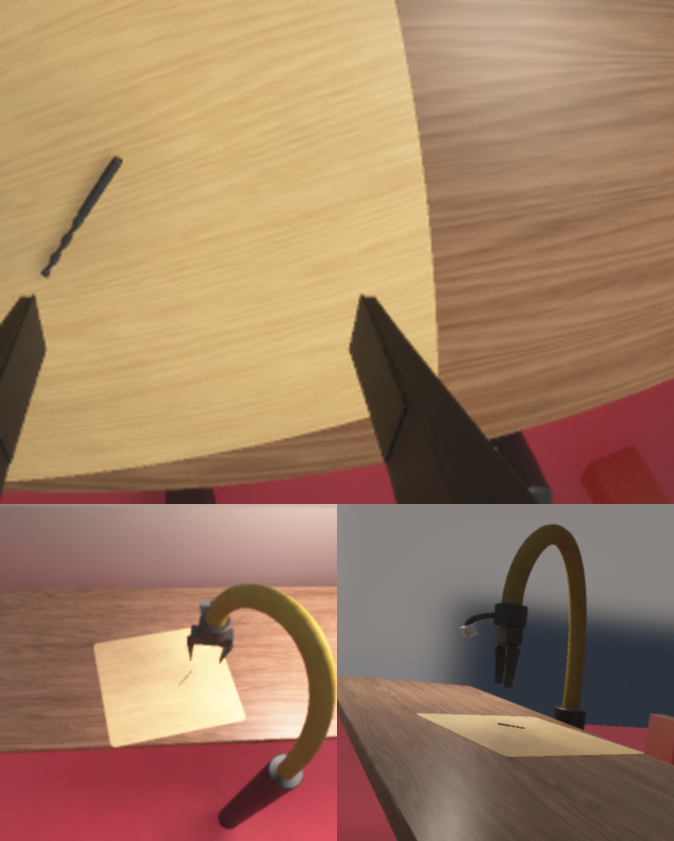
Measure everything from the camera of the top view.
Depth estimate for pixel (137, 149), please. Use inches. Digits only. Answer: 7.1
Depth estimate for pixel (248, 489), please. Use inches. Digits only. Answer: 61.1
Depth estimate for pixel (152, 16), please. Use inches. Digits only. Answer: 6.2
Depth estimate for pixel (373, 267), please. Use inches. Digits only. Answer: 9.2
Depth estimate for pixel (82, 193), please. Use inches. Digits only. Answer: 7.3
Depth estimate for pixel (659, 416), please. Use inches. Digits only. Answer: 77.6
